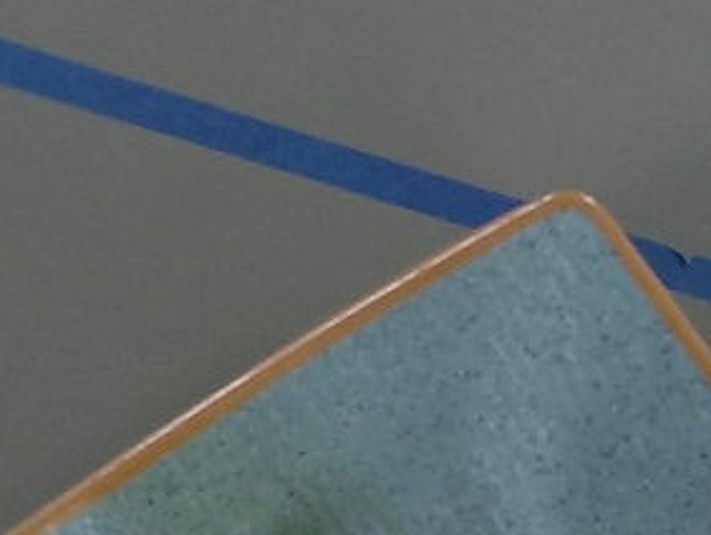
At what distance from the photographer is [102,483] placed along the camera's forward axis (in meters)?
0.214

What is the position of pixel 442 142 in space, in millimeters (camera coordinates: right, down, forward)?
(21, -30, 279)

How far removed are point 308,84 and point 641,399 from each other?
0.110m

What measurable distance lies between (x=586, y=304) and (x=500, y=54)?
0.086 metres

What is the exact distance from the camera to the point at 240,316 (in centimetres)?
27.4

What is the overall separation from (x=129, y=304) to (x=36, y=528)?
7.0cm

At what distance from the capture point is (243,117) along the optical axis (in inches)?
10.90

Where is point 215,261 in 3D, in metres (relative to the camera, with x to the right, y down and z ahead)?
(-0.032, -0.002, 0.274)

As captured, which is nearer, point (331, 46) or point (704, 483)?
point (704, 483)

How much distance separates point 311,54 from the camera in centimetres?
27.9

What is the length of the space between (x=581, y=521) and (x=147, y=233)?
11.7 cm

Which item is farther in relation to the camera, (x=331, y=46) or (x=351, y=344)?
(x=331, y=46)

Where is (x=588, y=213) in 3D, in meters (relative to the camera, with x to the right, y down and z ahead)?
(0.043, -0.010, 0.216)

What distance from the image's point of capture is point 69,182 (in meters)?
0.274

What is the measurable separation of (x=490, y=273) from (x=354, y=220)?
6.5cm

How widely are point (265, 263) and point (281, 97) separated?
40mm

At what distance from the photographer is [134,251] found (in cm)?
27.4

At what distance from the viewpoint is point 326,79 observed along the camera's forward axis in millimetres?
278

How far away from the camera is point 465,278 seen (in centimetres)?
21.7

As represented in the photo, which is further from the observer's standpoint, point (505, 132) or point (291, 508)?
point (505, 132)

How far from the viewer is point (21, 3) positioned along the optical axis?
0.276 m
